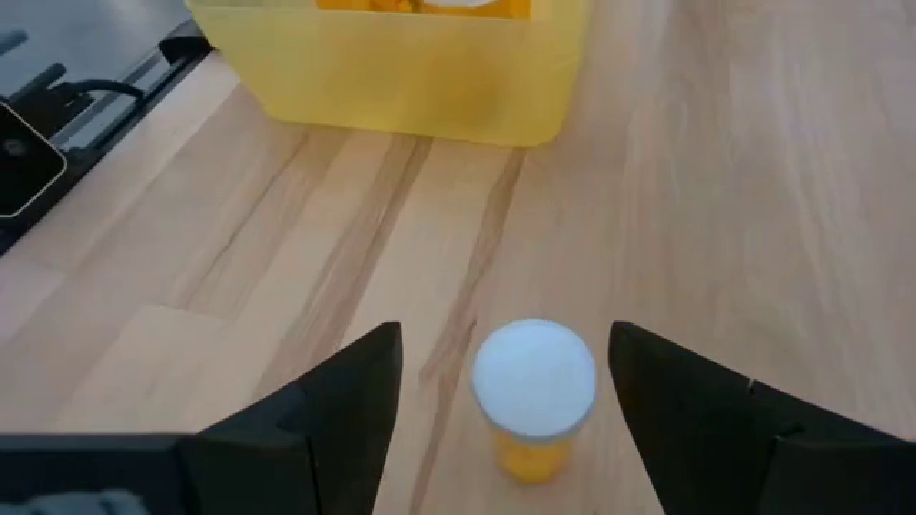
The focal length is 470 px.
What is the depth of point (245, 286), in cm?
19.4
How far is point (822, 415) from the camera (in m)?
0.06
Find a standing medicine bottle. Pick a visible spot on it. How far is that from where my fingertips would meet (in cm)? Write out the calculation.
Where the fingertips would meet: pixel (505, 339), depth ≈ 10.9 cm
Standing medicine bottle: pixel (533, 389), depth ≈ 9.4 cm
Forward = object depth - fingertip depth = 9.4 - 10.9 = -1.5 cm
Right of the fingertips ≈ 0.4 cm
Down from the fingertips ≈ 0.8 cm
Distance = √(forward² + right² + down²) = √((-1.5)² + 0.4² + 0.8²) = 1.7 cm
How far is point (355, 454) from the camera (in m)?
0.07
